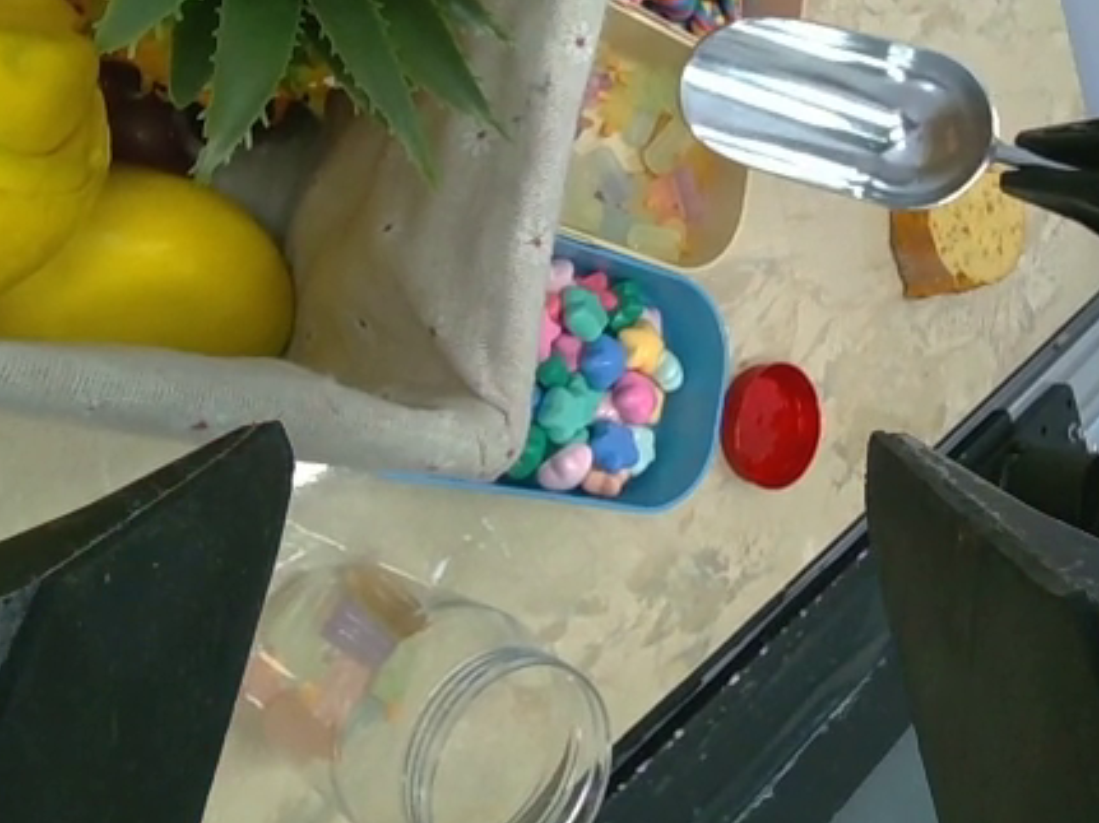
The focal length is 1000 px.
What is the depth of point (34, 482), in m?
0.309
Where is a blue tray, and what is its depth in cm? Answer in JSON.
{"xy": [694, 332], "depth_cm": 45.1}
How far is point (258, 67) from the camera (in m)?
0.154
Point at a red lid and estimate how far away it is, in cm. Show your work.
Position in the image: (773, 408)
Edges: (771, 365), (771, 487)
Size in the image = 487 - 365 = 122 px
Actual size ~ 6.3 cm
Distance = focal length * actual size / size in the image = 1000 * 6.3 / 122 = 51.6 cm
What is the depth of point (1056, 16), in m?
0.740
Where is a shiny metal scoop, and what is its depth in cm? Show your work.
Position in the image: (875, 121)
Edges: (687, 66), (1041, 165)
Size in the image = sqrt((1041 - 687)**2 + (165 - 66)**2) = 368 px
Actual size ~ 12.7 cm
Distance = focal length * actual size / size in the image = 1000 * 12.7 / 368 = 34.5 cm
